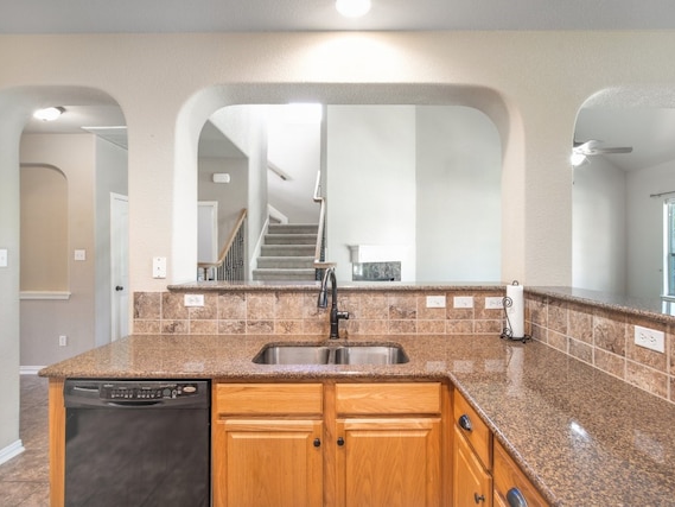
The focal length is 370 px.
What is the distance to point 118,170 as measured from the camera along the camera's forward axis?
444 cm

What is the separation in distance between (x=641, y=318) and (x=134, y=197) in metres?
2.36

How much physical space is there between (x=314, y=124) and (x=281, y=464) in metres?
7.65

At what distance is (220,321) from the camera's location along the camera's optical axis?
2091 mm

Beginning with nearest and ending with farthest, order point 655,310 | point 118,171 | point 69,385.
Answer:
point 655,310 → point 69,385 → point 118,171

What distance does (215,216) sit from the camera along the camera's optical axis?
5.23 meters

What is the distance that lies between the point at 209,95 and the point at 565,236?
7.12 feet

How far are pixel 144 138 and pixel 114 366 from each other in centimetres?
125

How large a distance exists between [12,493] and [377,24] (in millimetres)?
3238

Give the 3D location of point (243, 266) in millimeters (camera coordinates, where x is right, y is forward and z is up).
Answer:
(-1256, 5068, -176)

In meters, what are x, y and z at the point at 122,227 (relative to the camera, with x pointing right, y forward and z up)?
(-2.56, 4.53, 0.31)

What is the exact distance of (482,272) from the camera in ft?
16.8

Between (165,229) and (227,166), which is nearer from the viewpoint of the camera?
(165,229)

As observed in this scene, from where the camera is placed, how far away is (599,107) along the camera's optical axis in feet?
7.46

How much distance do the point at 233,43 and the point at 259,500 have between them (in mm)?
2220

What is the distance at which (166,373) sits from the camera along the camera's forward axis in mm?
1430

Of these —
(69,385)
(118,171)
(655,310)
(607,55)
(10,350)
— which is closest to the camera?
(655,310)

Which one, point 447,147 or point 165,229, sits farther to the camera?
point 447,147

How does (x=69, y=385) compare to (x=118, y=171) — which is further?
(x=118, y=171)

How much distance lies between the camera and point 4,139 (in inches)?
92.8

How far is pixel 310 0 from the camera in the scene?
5.98 feet

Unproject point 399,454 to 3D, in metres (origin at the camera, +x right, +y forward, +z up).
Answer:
(0.24, 1.42, -0.76)

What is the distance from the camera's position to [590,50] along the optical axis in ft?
6.62
